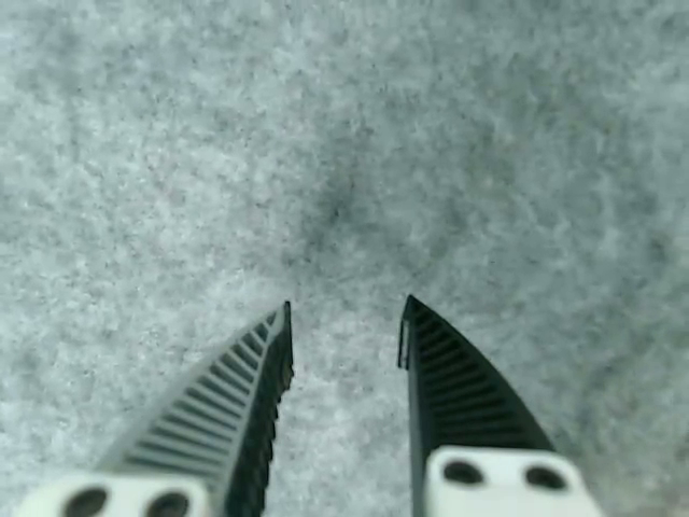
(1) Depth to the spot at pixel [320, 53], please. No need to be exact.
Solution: 114 mm
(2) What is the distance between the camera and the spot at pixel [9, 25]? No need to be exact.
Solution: 111 mm
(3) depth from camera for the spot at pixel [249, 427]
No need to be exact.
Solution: 87 mm
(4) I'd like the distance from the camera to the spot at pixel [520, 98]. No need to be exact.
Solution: 119 mm
